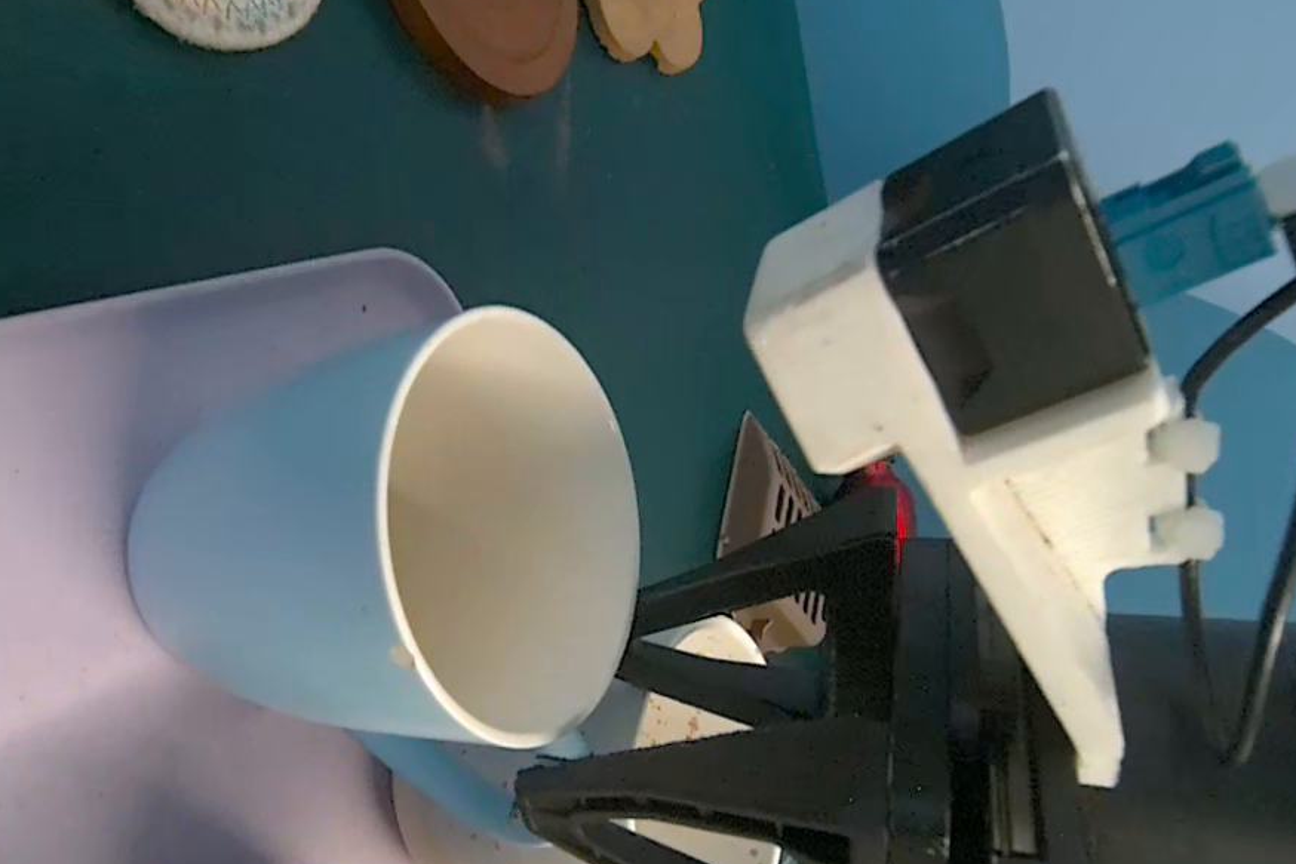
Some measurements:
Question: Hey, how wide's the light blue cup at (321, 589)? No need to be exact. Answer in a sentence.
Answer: Measured across, the light blue cup at (321, 589) comes to 3 inches.

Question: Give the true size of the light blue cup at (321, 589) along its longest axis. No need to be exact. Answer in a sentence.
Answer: The object referred to as the light blue cup at (321, 589) is roughly 5 inches long.

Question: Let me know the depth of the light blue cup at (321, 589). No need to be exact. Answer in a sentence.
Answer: The z-distance from the camera to the light blue cup at (321, 589) is 7 inches.

